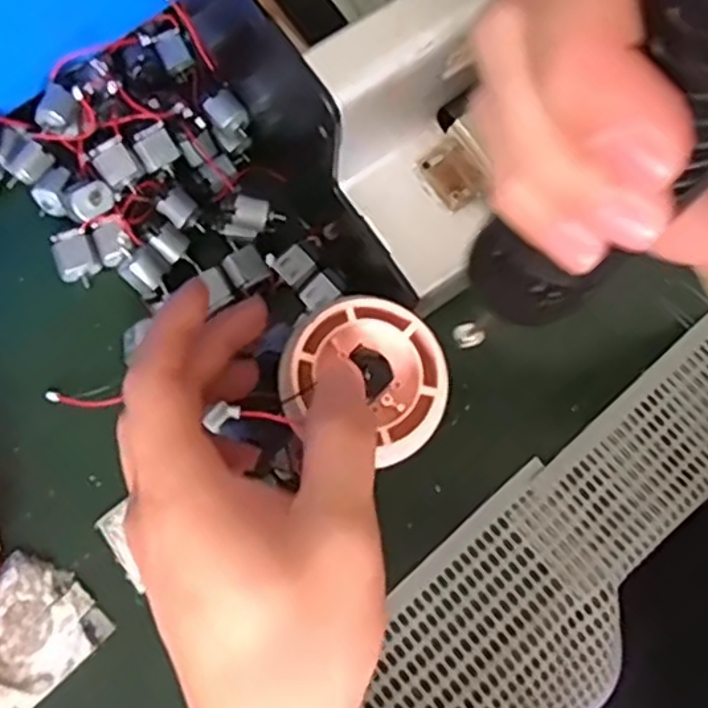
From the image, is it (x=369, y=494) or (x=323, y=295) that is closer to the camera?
(x=369, y=494)

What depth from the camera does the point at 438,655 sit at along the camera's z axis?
346 millimetres

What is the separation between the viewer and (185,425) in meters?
0.241

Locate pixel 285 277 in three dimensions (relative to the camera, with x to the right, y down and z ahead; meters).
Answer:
(-0.033, -0.037, 0.358)

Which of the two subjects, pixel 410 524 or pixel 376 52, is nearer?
pixel 376 52

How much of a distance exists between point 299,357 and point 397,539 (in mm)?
112

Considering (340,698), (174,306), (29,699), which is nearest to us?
(340,698)

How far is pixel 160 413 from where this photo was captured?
23.8 centimetres

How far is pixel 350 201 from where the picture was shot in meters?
0.294

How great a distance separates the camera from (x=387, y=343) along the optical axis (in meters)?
0.290

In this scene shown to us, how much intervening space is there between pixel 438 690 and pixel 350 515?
14.1cm

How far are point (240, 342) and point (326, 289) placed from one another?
75 mm

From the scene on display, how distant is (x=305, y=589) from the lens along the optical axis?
0.228 meters

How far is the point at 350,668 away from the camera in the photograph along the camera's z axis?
0.759 ft

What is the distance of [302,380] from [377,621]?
3.21 inches

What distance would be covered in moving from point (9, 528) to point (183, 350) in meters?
0.150

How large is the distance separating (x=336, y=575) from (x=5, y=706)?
187 millimetres

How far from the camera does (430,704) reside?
34.4 cm

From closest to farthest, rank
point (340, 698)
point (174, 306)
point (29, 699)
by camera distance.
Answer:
point (340, 698), point (174, 306), point (29, 699)

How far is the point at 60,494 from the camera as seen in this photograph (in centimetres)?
35.7

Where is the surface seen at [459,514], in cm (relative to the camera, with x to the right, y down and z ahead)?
(4.6, 6.7, 35.7)

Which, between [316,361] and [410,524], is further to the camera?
[410,524]

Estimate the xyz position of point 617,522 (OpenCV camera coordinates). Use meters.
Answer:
(0.114, 0.070, 0.359)
